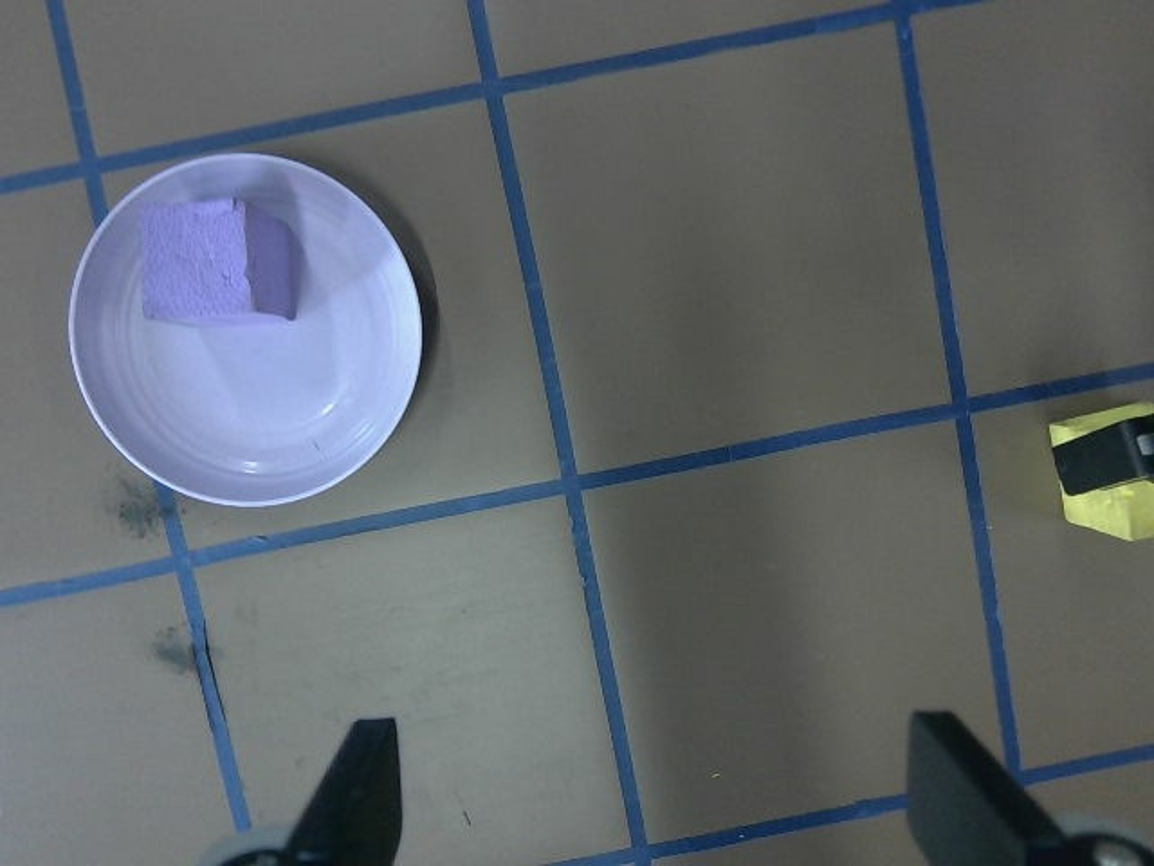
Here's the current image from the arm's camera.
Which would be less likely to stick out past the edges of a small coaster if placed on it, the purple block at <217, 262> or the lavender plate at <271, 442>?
the purple block

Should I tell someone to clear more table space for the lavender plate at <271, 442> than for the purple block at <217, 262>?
yes

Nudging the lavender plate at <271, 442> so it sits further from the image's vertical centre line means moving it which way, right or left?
left

